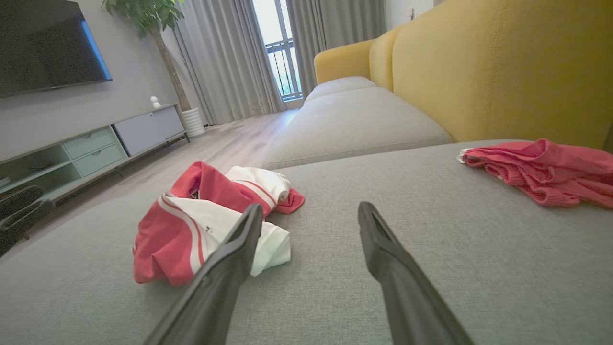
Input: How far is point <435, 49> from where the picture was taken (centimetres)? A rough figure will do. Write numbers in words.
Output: Seventy-three centimetres.
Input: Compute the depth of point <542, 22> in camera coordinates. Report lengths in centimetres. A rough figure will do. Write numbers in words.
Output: Forty-two centimetres.
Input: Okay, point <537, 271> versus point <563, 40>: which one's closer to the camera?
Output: Point <537, 271>.
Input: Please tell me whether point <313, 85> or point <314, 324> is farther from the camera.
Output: Point <313, 85>.
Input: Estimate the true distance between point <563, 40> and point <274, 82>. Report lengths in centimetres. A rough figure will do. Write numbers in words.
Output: Three hundred sixty-four centimetres.
